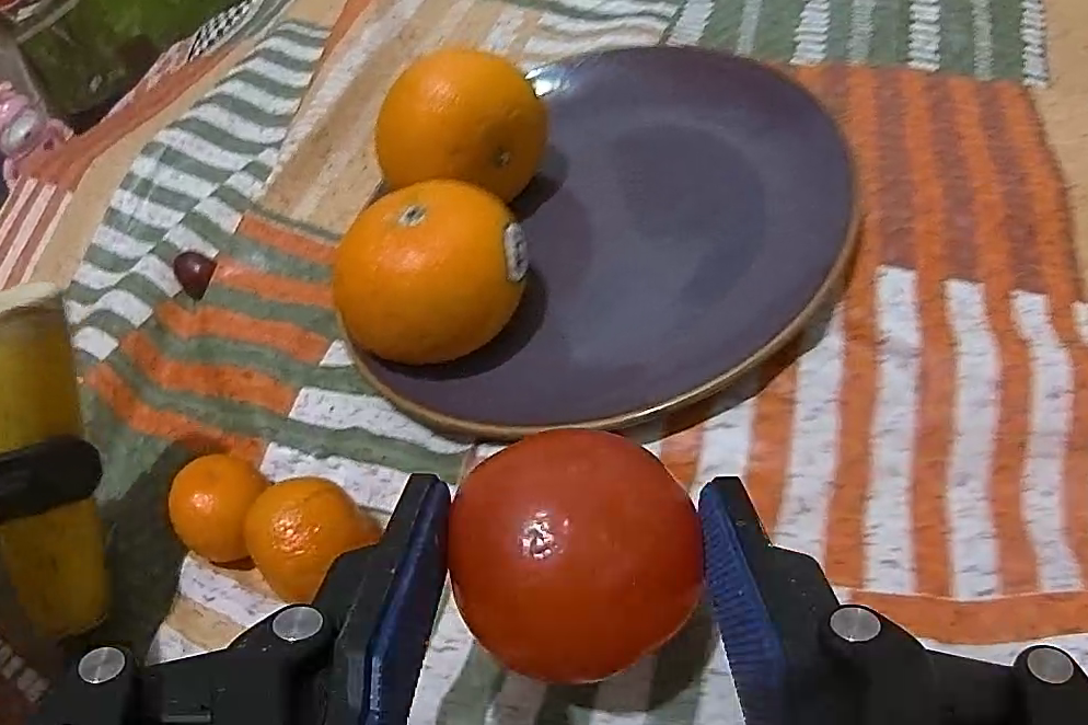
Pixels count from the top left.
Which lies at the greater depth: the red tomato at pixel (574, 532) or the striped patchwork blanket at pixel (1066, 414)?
the striped patchwork blanket
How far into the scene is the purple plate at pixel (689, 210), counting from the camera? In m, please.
about 0.232 meters
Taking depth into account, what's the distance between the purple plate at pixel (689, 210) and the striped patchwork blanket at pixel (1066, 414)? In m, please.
about 0.142 meters
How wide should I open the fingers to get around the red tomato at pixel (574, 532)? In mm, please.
about 43 millimeters
